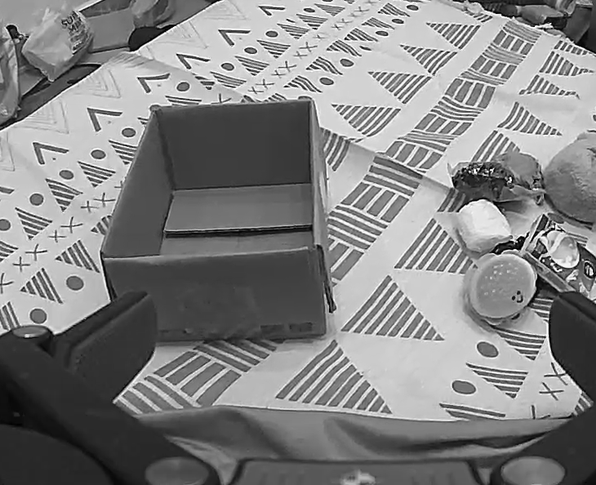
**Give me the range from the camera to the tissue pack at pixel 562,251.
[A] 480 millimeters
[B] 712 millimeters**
A

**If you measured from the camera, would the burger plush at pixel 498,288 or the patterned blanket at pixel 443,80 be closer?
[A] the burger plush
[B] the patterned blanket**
A

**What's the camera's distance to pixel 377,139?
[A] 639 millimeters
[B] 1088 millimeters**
A

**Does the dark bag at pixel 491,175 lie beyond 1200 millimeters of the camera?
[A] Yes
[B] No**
B

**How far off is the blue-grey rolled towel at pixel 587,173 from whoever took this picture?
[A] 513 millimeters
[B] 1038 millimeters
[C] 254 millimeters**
A

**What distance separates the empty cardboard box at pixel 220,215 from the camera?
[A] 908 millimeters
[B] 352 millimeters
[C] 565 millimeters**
C

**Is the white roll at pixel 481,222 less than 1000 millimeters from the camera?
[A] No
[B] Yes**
B

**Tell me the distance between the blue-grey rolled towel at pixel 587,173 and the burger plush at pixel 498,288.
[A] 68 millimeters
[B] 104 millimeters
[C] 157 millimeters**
C

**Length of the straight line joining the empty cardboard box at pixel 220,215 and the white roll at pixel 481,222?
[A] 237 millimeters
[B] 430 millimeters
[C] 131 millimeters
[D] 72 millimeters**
A

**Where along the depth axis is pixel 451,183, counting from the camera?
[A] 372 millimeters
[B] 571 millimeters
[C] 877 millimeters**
B

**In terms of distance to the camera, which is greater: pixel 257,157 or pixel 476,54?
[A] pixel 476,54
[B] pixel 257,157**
A

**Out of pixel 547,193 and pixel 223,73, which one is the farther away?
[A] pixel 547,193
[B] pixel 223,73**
B

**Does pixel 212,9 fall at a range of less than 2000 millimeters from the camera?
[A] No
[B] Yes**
B

